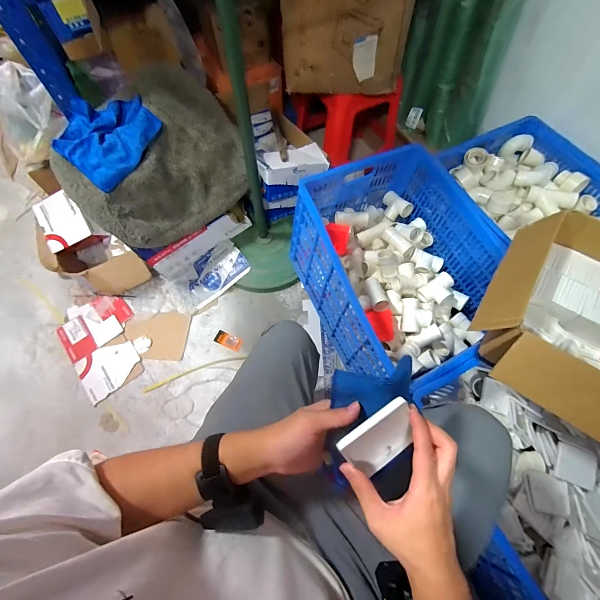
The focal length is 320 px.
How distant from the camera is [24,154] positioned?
1.079 meters

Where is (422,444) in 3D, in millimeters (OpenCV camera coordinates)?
(124, 146, 319)

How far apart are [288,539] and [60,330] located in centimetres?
115.9

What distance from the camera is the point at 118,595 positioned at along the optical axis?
0.725 ft

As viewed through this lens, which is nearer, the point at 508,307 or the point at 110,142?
the point at 508,307

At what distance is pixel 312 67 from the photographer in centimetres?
95.1

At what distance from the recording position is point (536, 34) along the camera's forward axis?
100.1cm

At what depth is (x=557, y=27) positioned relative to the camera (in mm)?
963

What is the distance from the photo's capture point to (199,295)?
1.250 meters

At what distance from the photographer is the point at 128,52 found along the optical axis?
39.47 inches

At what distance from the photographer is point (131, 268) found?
117.0 centimetres

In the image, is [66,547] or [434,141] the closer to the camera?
[66,547]

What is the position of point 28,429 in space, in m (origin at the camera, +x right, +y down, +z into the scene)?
(-0.862, 0.413, 1.004)

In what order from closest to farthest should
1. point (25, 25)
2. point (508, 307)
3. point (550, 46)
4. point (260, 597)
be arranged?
point (260, 597)
point (508, 307)
point (25, 25)
point (550, 46)

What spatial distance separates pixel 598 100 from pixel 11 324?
2.249 meters

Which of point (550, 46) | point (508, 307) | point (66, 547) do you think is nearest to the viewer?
point (66, 547)

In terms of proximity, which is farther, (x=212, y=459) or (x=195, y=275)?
(x=195, y=275)

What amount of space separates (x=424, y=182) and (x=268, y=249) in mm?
622

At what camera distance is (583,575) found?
2.180 ft

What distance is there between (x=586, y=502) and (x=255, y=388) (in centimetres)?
83.9

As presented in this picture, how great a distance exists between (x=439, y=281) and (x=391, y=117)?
65.7 centimetres

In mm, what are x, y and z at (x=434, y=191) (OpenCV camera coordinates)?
(450, -363, 1056)

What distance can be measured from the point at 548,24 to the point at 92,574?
1.568 meters
